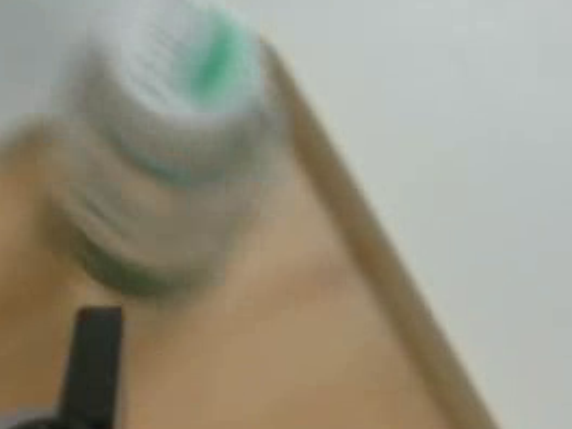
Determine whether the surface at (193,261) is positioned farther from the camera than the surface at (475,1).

no

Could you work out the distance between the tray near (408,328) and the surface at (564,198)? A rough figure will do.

roughly 75 millimeters

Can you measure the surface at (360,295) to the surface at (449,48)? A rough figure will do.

roughly 97 millimeters

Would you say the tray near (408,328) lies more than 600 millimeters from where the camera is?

no

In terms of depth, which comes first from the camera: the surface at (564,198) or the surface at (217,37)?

the surface at (217,37)

